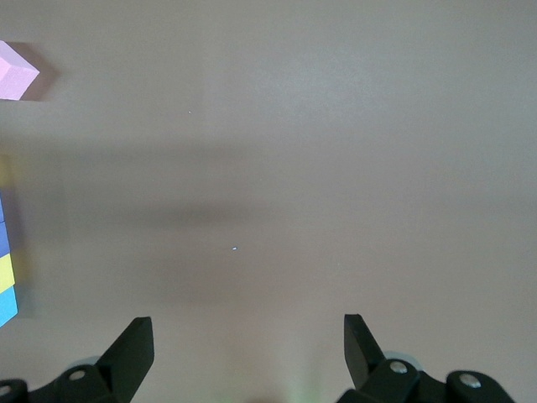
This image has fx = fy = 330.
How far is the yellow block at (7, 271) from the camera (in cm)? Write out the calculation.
True size ≈ 6.3 cm
Opposite edges: (7, 254), (7, 289)
Size in pixels = 289 − 254 = 35 px
Depth = focal length × true size / size in pixels = 330 × 6.3 / 35 = 59.4 cm
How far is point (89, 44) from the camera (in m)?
0.494
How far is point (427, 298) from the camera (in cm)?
63.1
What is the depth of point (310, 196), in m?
0.569
